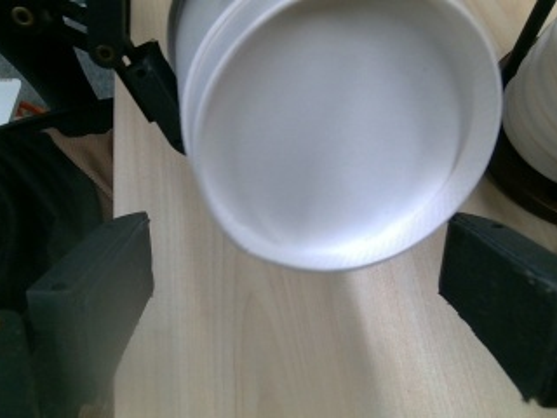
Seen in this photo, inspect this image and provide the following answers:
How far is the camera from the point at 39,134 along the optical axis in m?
0.33

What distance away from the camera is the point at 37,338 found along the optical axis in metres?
0.06

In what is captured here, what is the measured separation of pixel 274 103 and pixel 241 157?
1.2 centimetres

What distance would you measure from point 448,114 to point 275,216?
0.132ft

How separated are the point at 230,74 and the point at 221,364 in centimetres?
14.4

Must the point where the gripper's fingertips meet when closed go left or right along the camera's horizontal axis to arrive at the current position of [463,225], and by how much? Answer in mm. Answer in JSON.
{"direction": "right", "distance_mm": 38}

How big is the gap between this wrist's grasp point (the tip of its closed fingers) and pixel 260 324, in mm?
80

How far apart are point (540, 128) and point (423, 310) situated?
0.09 m

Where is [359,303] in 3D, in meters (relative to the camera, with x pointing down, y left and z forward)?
(0.044, -0.037, 0.176)

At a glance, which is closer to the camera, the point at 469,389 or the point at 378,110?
the point at 378,110

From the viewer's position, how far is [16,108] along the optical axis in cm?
86.7

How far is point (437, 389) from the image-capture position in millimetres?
161

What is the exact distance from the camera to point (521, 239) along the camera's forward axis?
81 mm

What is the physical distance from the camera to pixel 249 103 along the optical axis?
0.231 feet

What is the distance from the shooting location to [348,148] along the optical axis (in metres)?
0.08

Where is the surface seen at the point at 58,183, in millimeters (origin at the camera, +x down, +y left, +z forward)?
(-20, 171, 285)

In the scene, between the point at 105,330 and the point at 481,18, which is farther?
the point at 481,18

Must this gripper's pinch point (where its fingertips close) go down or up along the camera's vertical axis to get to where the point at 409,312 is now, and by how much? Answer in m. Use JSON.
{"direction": "down", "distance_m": 0.038}

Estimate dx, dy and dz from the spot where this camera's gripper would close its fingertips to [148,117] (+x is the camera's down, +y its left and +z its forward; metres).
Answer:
(-0.040, 0.048, 0.015)

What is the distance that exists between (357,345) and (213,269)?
0.08 m

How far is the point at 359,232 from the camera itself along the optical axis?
0.283ft

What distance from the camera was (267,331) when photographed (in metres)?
0.17

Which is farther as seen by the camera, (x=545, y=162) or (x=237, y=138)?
(x=545, y=162)

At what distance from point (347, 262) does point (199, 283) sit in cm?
11.6

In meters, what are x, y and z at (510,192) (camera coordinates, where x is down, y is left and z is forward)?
(-0.008, -0.109, 0.181)

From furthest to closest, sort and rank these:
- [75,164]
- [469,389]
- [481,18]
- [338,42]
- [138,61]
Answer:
[75,164] → [481,18] → [469,389] → [138,61] → [338,42]

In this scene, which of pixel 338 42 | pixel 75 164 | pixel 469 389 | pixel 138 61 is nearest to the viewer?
pixel 338 42
